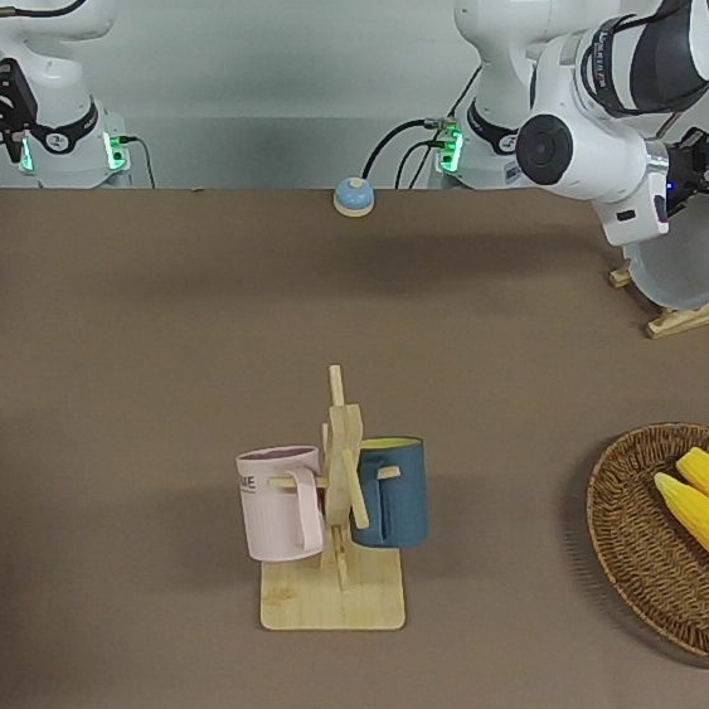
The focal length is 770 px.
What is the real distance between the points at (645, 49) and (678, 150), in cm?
21.3
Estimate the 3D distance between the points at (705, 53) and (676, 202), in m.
0.292
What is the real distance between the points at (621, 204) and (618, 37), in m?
0.194
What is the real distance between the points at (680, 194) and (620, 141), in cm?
21.0
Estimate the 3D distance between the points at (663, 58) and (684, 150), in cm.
23.3
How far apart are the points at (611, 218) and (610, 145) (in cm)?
12.3
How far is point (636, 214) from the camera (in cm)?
87.2
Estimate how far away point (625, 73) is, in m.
0.759
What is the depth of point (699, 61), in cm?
72.8
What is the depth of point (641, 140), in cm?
84.2
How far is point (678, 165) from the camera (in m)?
0.894
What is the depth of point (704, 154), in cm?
94.7
